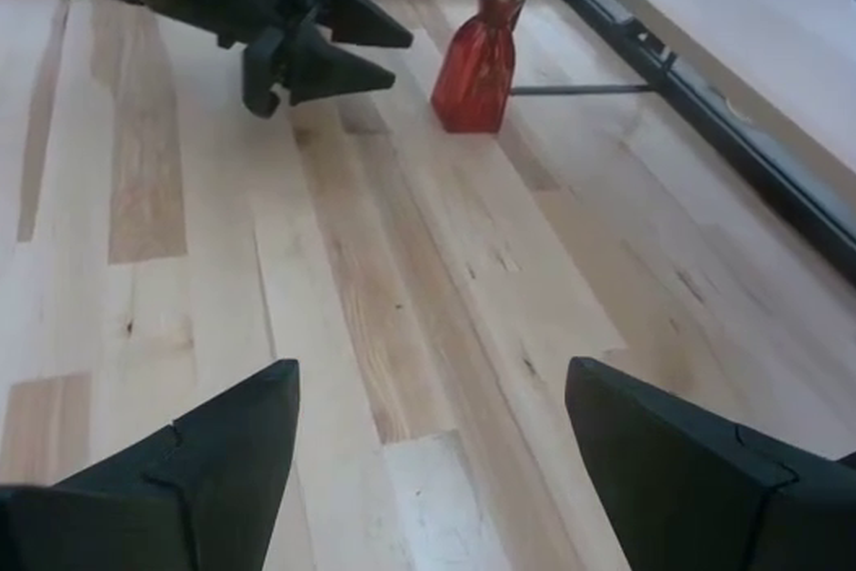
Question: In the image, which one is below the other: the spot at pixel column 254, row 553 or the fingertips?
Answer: the spot at pixel column 254, row 553

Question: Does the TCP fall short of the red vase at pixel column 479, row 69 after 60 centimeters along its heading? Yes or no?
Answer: no

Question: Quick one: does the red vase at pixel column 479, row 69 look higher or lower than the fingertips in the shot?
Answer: higher

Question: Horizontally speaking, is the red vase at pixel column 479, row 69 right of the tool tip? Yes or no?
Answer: yes

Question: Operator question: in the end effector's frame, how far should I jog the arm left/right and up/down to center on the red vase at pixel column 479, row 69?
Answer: right 6.5 centimeters, up 7.1 centimeters

